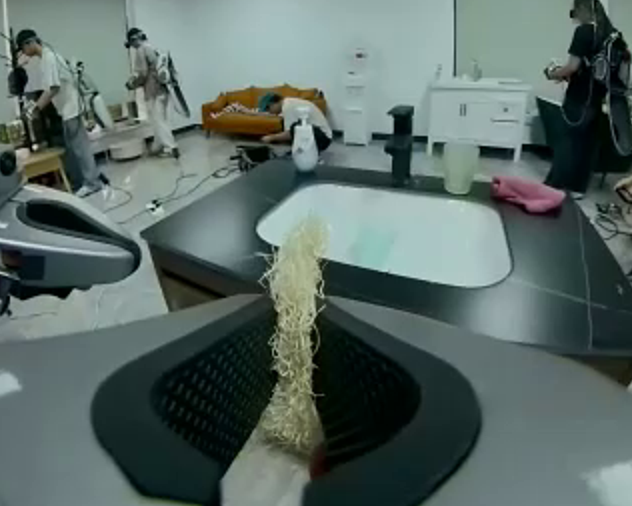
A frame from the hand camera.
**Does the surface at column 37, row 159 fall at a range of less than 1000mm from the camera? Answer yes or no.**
No

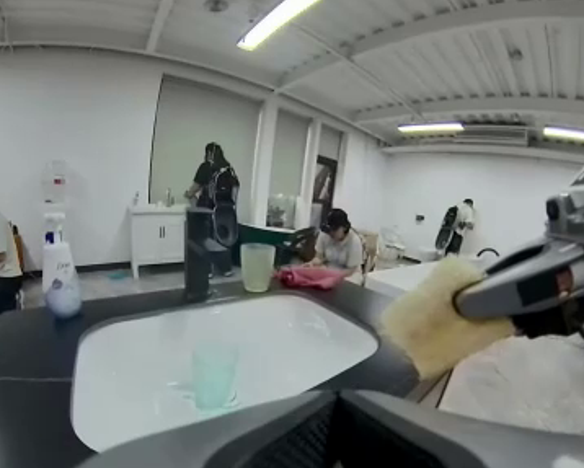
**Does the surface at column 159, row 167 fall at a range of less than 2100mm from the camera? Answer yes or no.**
No

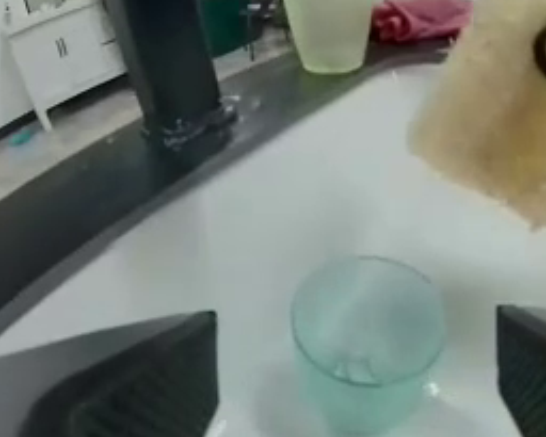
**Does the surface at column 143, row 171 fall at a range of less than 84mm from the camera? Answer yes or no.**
No

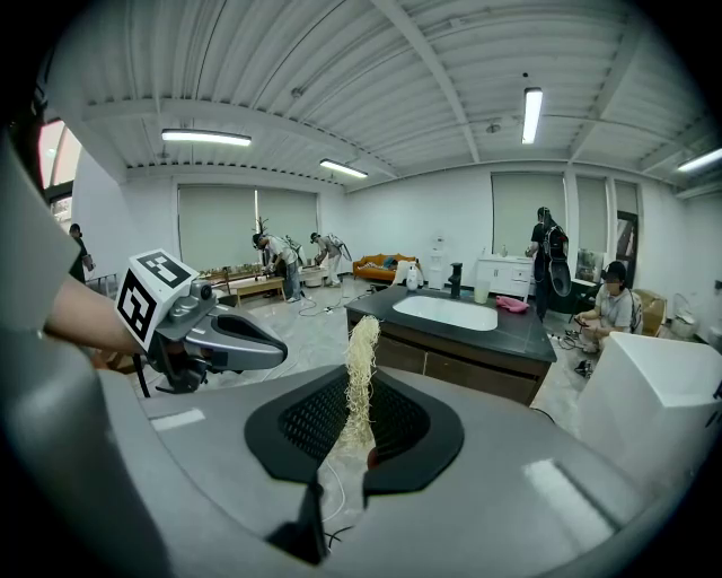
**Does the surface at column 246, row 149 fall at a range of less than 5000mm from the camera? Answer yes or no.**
Yes

